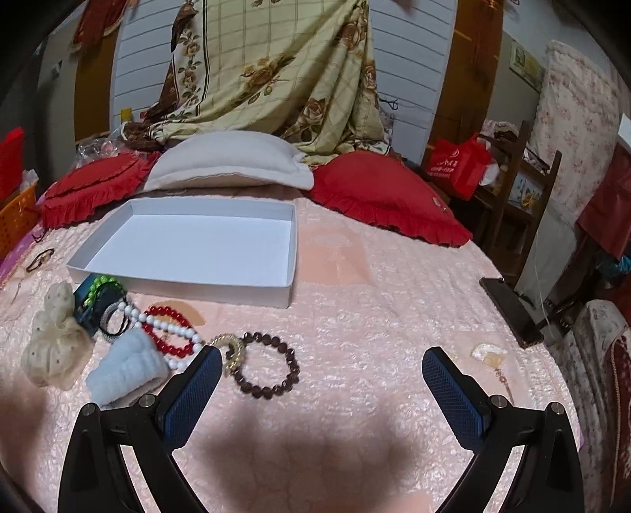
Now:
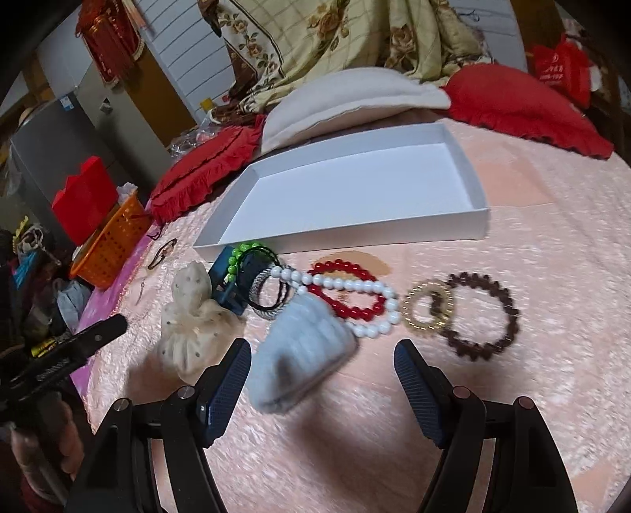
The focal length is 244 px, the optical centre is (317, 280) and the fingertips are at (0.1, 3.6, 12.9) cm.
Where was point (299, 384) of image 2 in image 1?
[125, 393]
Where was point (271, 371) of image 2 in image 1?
[106, 381]
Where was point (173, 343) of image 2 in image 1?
[41, 348]
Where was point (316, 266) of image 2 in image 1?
[151, 309]
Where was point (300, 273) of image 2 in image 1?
[138, 311]
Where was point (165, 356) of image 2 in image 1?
[34, 357]
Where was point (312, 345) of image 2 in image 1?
[135, 367]
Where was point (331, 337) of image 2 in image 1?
[149, 364]
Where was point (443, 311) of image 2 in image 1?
[233, 359]
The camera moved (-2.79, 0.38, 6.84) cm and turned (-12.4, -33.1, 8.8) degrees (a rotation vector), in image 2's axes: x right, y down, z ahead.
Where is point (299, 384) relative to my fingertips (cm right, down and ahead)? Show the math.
Match in image 1: (125, 393)
Lens distortion: too large to triangulate
Estimated depth ≈ 14.3 cm
Right of the camera ≈ -1.1 cm
Down from the camera ≈ 6.5 cm
From the fingertips = (right, down, depth) - fingertips = (-1.1, 6.5, 14.3) - (0.1, 3.6, 12.9) = (-1.2, 2.9, 1.4) cm
Between the fingers? no
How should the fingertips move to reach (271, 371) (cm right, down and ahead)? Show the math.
Match in image 1: (106, 381)
Lens distortion: too large to triangulate
Estimated depth ≈ 14.2 cm
Right of the camera ≈ -2.9 cm
Down from the camera ≈ 5.6 cm
From the fingertips = (right, down, depth) - fingertips = (-2.9, 5.6, 14.2) - (0.1, 3.6, 12.9) = (-3.0, 2.0, 1.3) cm
Between the fingers? no
